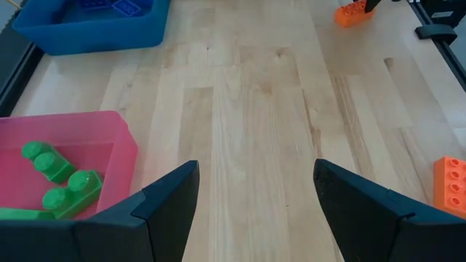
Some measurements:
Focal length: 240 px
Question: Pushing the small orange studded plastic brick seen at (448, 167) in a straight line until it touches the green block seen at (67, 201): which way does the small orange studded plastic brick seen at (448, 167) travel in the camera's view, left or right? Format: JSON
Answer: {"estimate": "left"}

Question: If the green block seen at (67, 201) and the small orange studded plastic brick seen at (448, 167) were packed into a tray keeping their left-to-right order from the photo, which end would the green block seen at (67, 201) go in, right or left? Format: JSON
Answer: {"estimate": "left"}

